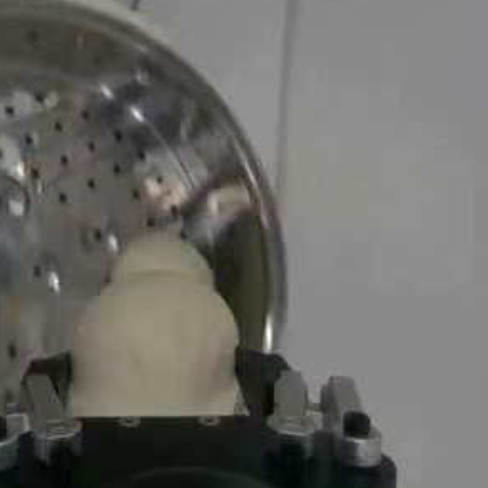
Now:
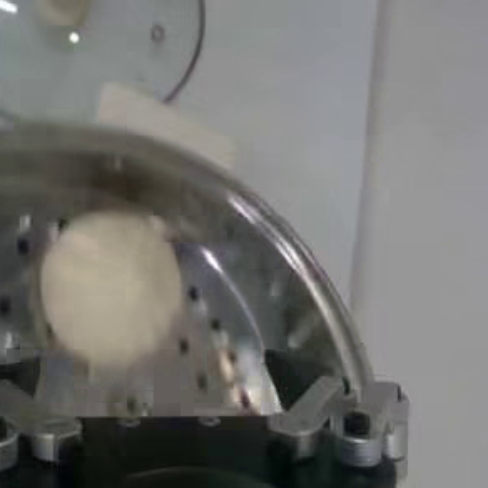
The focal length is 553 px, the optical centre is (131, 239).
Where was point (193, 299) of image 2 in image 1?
[141, 159]
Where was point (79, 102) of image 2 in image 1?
hidden
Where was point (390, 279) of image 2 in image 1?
[304, 181]
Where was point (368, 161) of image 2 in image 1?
[286, 88]
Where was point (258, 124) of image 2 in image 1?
[192, 54]
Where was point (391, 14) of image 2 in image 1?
out of view
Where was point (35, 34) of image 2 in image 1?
out of view
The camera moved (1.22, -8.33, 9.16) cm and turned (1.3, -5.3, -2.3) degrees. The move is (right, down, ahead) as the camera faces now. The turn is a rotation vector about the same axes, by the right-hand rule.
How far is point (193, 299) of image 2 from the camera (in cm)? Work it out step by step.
In image 1: (141, 159)
Lens distortion: small
Corrected for the turn = (141, 159) rotated by (-1.3, 5.3, 2.3) degrees = (195, 173)
Disparity in y = 173 − 299 = -126 px
Pixels from centre = 173 − 239 = -66 px
Depth = (focal length × move down − pixels from centre × move ahead) ÷ disparity = (553 × (-8.33) − (-66) × 9.16) ÷ (-126) = (-4606.49 − (-604.56)) ÷ (-126) = -4001.93 ÷ (-126) = 31.8 cm
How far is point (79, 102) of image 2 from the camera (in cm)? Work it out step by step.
In image 1: hidden, so can't triangulate
Depth by eye ≈ 47.5 cm
